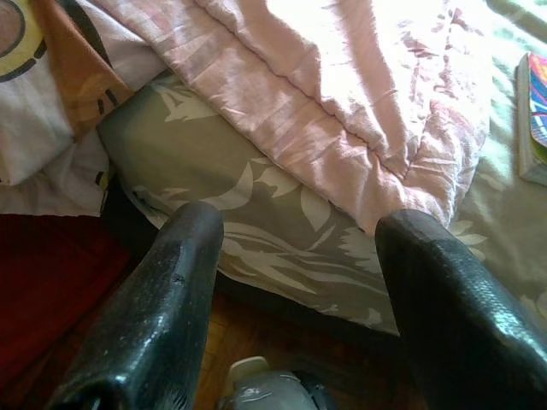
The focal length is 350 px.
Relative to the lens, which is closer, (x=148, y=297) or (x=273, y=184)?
(x=148, y=297)

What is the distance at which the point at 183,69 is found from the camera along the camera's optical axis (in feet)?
0.89

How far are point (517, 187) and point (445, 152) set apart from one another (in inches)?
2.77

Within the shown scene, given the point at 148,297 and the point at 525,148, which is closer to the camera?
the point at 148,297

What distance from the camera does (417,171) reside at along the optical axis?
255 mm

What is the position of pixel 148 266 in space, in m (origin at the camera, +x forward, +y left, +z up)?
(0.065, 0.024, -0.012)

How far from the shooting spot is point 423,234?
8.0 cm

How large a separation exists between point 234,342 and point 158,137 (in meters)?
0.44

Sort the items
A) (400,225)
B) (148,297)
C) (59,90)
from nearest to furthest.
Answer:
(148,297)
(400,225)
(59,90)

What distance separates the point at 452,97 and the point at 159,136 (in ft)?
0.81

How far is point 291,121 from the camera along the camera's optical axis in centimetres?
27.0

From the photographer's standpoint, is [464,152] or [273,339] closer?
[464,152]

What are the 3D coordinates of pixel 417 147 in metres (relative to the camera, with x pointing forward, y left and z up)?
(0.259, -0.109, 0.043)

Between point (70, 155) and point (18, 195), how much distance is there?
0.09m

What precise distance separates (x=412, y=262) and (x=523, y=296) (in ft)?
0.89

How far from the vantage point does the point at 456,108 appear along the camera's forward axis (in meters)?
0.28

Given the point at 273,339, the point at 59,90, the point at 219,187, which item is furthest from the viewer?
the point at 273,339

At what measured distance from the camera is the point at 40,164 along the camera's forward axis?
0.26m

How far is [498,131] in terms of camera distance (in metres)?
0.29

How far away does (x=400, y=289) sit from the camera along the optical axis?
0.09 meters

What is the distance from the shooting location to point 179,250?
0.07 metres

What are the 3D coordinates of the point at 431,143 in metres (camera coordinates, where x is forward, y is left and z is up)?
(0.260, -0.120, 0.046)

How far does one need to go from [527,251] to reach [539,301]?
0.151 feet
